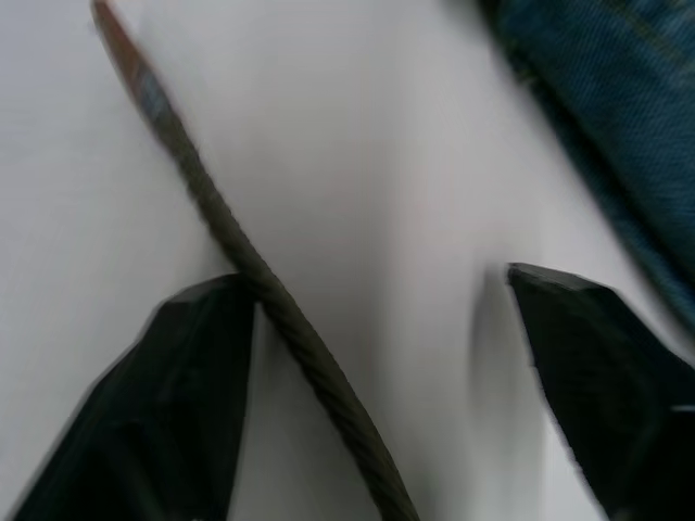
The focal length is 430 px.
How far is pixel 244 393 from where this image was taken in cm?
8.5

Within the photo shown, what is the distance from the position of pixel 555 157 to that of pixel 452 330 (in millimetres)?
61

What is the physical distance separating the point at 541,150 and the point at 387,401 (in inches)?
3.34

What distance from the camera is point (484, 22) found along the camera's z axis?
5.17 inches

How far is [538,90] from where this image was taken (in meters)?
0.129

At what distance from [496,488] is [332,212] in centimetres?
8.1

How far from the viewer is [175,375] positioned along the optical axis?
60 millimetres

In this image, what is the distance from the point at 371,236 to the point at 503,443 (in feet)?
0.205

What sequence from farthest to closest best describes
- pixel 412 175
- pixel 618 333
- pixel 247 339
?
pixel 412 175
pixel 247 339
pixel 618 333

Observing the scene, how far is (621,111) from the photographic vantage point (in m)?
0.114

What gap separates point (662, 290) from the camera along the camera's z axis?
119 millimetres

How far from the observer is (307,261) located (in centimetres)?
11.2

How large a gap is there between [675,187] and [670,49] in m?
0.035

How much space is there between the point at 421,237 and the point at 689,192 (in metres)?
0.070

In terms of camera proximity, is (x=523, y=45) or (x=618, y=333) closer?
(x=618, y=333)

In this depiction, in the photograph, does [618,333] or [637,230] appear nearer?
[618,333]

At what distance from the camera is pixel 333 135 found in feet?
0.398

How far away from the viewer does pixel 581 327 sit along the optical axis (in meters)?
0.070

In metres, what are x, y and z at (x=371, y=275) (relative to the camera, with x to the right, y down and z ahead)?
(0.007, 0.005, 0.114)

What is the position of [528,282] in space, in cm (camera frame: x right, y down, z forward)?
(4.0, 0.6, 9.4)

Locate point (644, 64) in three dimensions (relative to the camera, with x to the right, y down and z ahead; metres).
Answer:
(0.076, -0.049, 0.107)

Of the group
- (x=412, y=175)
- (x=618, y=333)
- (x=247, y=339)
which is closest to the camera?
(x=618, y=333)
